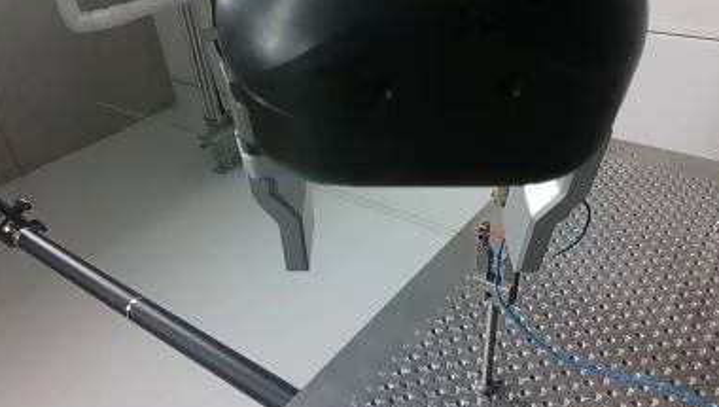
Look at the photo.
the spot at (368, 203) further than 3 m from cam
Return a boolean. -> False
The spot at (89, 120) — depth? Tell me briefly. -> From the lens, the spot at (89, 120) is about 2.50 m away.
Checking: how far is the spot at (38, 290) from my camera right now? Tell me briefly. -> The depth of the spot at (38, 290) is 1.75 m.
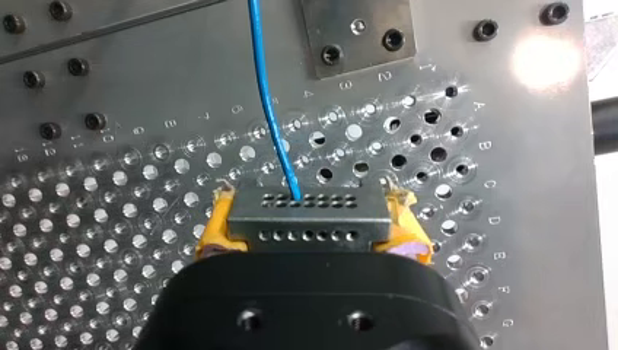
the spot at (5, 318) further than 0.2 m from cam
Return a boolean. -> True
The spot at (177, 309) — depth? Tell me briefly. -> From the lens, the spot at (177, 309) is about 0.08 m away.
Checking: how far is the spot at (198, 114) from my camera right now? Tell me briefly. -> The depth of the spot at (198, 114) is 0.25 m.
